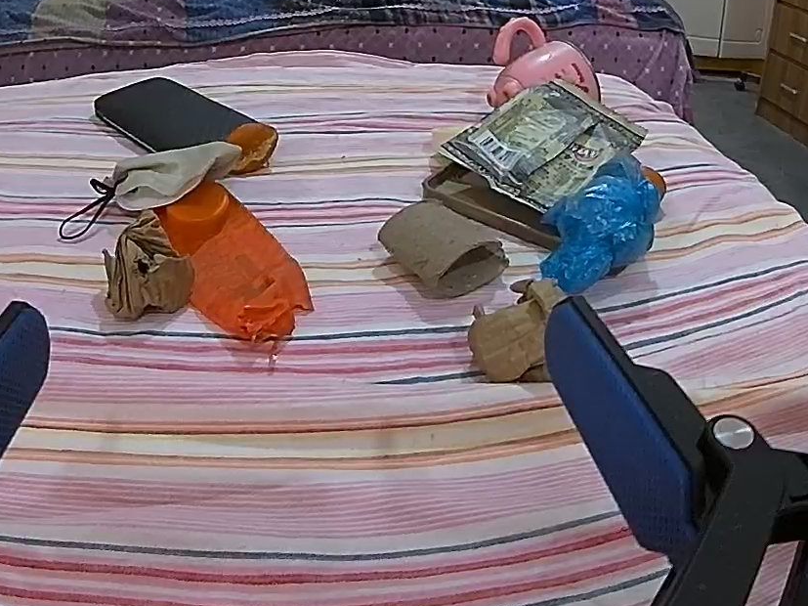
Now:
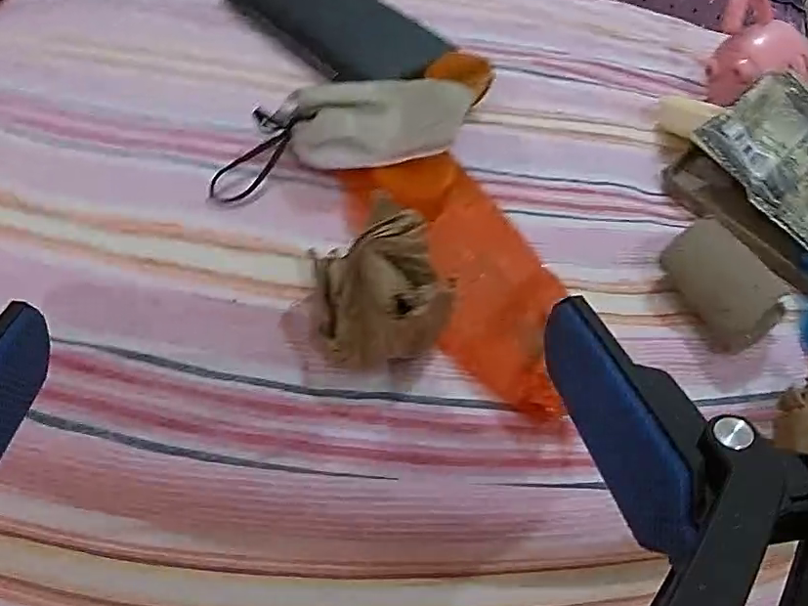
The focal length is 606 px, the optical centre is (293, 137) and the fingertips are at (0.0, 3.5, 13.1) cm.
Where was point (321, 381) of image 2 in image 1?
[110, 328]
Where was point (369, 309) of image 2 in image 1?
[127, 275]
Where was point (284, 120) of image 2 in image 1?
[110, 184]
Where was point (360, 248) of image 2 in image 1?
[121, 239]
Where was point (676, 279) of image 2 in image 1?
[393, 249]
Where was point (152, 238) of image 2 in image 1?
[21, 263]
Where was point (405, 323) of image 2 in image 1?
[147, 278]
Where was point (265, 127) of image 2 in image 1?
[99, 191]
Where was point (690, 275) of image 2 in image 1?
[397, 242]
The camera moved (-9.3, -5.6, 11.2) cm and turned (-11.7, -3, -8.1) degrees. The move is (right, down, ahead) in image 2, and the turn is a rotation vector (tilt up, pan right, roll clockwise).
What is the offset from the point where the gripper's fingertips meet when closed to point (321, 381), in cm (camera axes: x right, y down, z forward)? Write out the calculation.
Match in image 1: (110, 328)
Lens distortion: noticeable, but triangulation still works here
With the camera's turn undone = (110, 328) rotated by (11.7, 3, 8.1) degrees = (135, 173)
Parallax in y = 173 − 381 = -208 px
Pixels from centre = 173 − 137 = 36 px
Depth = (focal length × move down − pixels from centre × move ahead) / parallax = (606 × (-5.6) − 36 × 11.2) / (-208) = (-3393.6 − 403.2) / (-208) = -3796.8 / (-208) = 18.3 cm
Right of the camera ≈ 0.9 cm
Down from the camera ≈ 7.8 cm
Offset = (right, down, depth) − fingertips = (0.9, 7.8, 18.3) − (0.0, 3.5, 13.1) = (0.9, 4.3, 5.2) cm
Would the fingertips close on that exact spot? no
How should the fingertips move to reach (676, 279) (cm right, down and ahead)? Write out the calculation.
Match in image 1: (393, 249)
Lens distortion: too large to triangulate
Depth by eye ≈ 20.8 cm
Right of the camera ≈ 15.8 cm
Down from the camera ≈ 5.8 cm
Offset = (right, down, depth) − fingertips = (15.8, 5.8, 20.8) − (0.0, 3.5, 13.1) = (15.8, 2.3, 7.7) cm
Would the fingertips close on that exact spot? no
